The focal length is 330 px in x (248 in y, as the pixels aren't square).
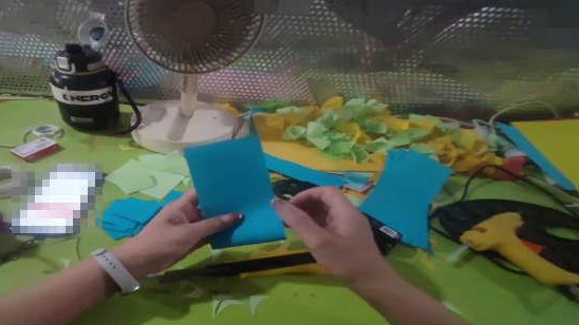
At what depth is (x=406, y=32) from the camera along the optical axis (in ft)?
4.96

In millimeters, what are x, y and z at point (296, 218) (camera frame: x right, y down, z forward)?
(7, 66, 308)

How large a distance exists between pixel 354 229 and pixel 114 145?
428 millimetres

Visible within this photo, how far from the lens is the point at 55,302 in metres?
0.21

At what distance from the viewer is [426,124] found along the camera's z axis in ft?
2.23

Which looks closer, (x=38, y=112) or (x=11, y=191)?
(x=11, y=191)

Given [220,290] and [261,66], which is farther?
[261,66]

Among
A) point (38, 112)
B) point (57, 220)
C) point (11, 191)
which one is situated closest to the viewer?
point (57, 220)

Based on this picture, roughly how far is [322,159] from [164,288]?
38.8 centimetres

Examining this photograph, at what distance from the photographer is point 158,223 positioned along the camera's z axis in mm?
287

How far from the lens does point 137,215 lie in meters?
0.40

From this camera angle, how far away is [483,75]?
107.6cm

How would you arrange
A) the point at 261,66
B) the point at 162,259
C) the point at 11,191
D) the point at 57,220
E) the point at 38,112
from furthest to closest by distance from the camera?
the point at 261,66 → the point at 38,112 → the point at 11,191 → the point at 57,220 → the point at 162,259

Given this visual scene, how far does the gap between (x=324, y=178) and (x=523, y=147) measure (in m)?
0.38

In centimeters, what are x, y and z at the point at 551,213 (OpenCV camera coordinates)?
(34.8, 10.3, 60.3)

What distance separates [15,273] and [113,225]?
0.14 meters

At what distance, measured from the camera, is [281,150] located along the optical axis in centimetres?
60.8

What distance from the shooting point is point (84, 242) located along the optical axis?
334 millimetres

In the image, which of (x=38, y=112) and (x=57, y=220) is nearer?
(x=57, y=220)

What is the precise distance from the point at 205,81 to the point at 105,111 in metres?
0.28

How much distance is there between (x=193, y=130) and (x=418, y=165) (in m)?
0.36

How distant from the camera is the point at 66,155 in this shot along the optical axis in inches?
18.53

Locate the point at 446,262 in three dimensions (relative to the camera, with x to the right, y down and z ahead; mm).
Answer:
(179, 160, 459)
